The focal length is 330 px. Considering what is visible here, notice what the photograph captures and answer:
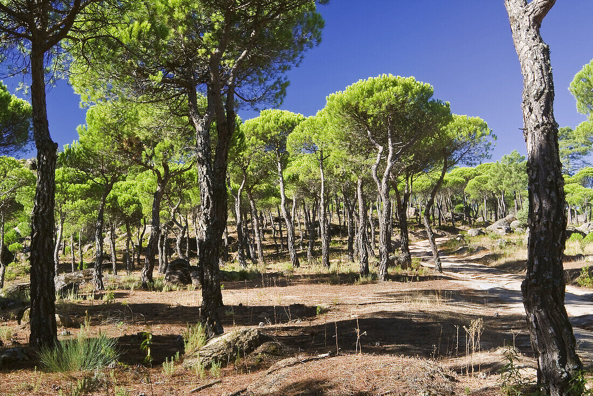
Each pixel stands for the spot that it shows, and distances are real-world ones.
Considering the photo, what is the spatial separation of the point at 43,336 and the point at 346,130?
13.8 meters

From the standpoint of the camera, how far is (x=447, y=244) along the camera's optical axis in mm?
33250

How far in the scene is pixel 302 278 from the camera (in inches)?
602

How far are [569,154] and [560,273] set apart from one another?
49318mm

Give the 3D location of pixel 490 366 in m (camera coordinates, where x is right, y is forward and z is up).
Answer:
(2.56, 4.39, -2.22)

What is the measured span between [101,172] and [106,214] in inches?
463

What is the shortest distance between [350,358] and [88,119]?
46.4 ft

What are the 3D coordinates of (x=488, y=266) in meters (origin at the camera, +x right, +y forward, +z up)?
(11.15, 19.31, -4.00)

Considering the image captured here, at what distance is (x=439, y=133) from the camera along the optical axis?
16484 mm

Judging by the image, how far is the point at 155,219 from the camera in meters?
13.8

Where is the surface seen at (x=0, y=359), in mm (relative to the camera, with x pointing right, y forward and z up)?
(-3836, 4297, -2091)

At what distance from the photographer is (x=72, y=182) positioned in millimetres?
21062

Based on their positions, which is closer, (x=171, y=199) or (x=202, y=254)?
(x=202, y=254)

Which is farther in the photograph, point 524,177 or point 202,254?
point 524,177

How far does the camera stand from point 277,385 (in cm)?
361

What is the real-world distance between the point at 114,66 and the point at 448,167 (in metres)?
15.8

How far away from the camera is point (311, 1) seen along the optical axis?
8.19 metres

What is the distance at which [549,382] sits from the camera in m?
3.09

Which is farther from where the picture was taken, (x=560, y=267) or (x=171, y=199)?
(x=171, y=199)

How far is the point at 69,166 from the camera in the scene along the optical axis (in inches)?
587

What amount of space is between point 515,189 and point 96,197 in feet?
161

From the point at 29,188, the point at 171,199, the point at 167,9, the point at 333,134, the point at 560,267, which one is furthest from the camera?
the point at 171,199

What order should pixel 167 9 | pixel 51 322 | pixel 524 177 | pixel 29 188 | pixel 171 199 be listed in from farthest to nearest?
pixel 524 177
pixel 171 199
pixel 29 188
pixel 167 9
pixel 51 322
